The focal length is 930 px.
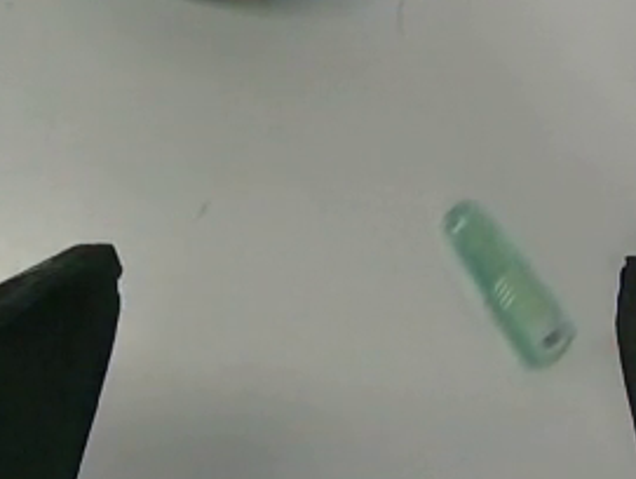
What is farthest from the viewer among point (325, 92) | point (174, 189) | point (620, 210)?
point (620, 210)

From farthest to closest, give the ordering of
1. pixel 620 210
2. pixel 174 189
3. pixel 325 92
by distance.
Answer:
pixel 620 210, pixel 325 92, pixel 174 189

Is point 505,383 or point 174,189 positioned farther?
point 505,383

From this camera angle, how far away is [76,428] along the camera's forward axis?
139mm

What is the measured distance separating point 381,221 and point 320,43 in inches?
3.43

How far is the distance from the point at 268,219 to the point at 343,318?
54 mm

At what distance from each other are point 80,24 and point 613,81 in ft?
0.874

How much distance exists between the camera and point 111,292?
15.5 centimetres

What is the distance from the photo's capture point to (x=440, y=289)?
1.393 feet

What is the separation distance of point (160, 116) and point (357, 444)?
0.538 feet

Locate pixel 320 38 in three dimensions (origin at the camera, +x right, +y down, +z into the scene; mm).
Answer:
(1, -93, 424)

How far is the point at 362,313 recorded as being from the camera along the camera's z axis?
1.352 ft

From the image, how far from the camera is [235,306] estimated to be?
39.6 cm

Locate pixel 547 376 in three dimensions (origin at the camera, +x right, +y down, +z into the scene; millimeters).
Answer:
(109, 65, 434)

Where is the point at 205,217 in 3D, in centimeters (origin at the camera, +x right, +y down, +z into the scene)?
(-4.7, -1.0, 39.7)

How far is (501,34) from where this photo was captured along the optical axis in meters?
0.453

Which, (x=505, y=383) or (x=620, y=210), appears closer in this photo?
(x=505, y=383)

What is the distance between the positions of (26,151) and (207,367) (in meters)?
0.114

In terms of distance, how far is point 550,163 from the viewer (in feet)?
1.479

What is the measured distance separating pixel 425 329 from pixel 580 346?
8.2cm

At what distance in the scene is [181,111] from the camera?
0.400 metres

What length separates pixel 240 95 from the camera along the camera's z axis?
409 millimetres

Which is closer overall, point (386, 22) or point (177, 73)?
point (177, 73)
